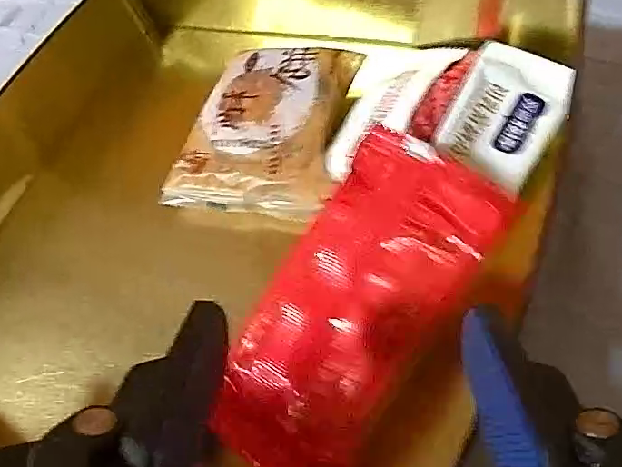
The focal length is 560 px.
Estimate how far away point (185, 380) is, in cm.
8.8
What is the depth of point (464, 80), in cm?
23.0
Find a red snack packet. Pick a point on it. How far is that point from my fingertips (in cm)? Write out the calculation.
Where the fingertips would meet: at (348, 321), depth ≈ 12.9 cm
Red snack packet: at (384, 263), depth ≈ 17.0 cm
Ahead = object depth - fingertip depth = 17.0 - 12.9 = 4.1 cm
Right of the fingertips ≈ 1.1 cm
Down from the fingertips ≈ -0.7 cm
Straight-line distance = sqrt(ahead^2 + right^2 + down^2) = sqrt(4.1^2 + 1.1^2 + (-0.7)^2) = 4.3 cm
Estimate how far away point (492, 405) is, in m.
0.09
